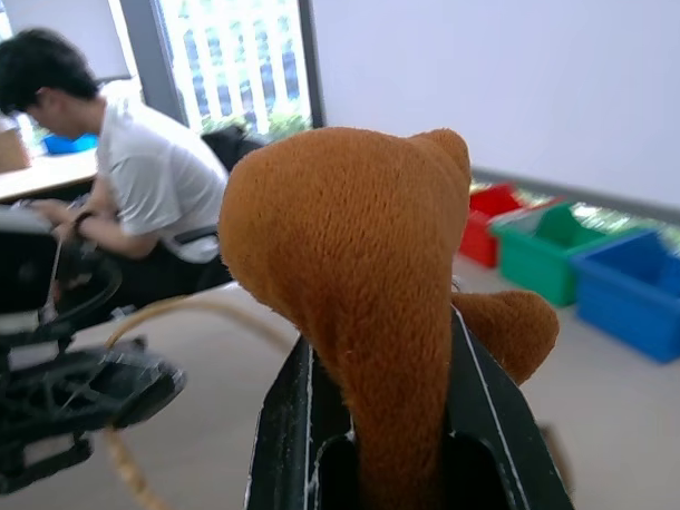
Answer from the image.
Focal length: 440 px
1. Which object has the greater depth, the plush at pixel <348, 266> or the surface at <144, 180>?
surface at <144, 180>
2. In this picture, how far from the camera is the surface at <164, 384> in millimetres? Number only.
144
3. How big is the depth gap between the person at pixel <146, 178> and the surface at <259, 281> in millimetres? Number only.
971
4. I need to know which is nearer the camera, the surface at <242, 199> or the surface at <103, 119>.
surface at <242, 199>
5. Estimate, in the real 3D scene, the distance from the plush at pixel <348, 266> to the surface at <103, 119>. Use millimetres. Number only.
1202
6. How far off is the surface at <86, 84> from whoever took this picture in millimetres? Number only.
1020
